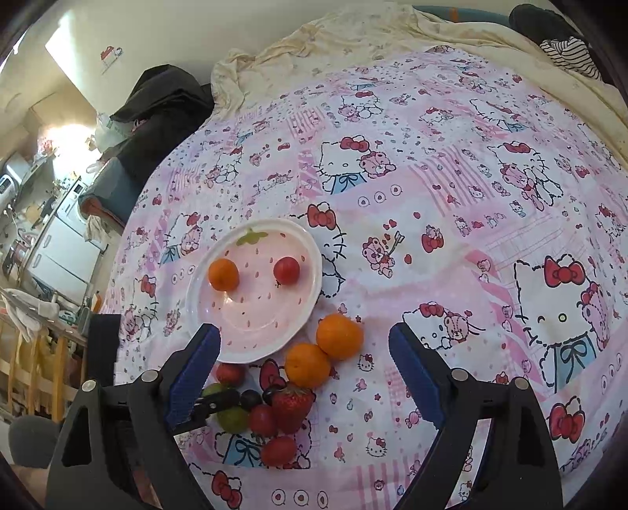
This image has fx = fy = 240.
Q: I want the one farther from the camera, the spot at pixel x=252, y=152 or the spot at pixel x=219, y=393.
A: spot at pixel x=252, y=152
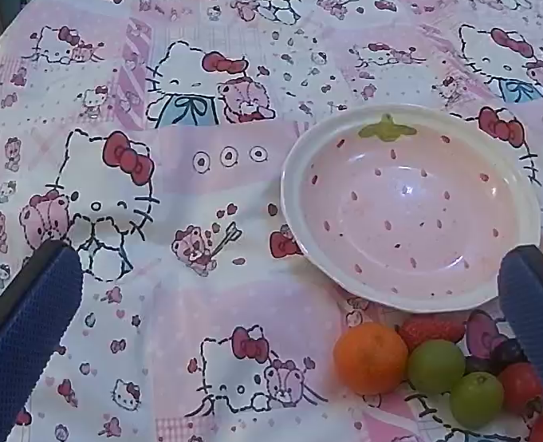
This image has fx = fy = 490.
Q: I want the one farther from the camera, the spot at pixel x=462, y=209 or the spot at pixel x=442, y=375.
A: spot at pixel x=462, y=209
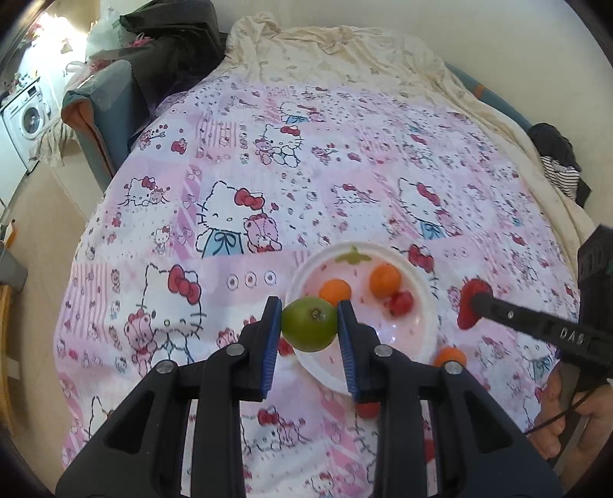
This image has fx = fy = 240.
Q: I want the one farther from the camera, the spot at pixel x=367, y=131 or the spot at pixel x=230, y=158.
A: spot at pixel x=367, y=131
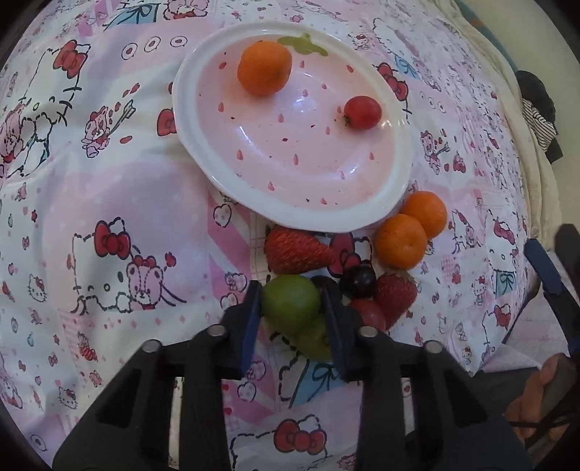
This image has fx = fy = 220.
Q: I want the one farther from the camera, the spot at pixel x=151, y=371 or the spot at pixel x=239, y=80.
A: spot at pixel x=239, y=80
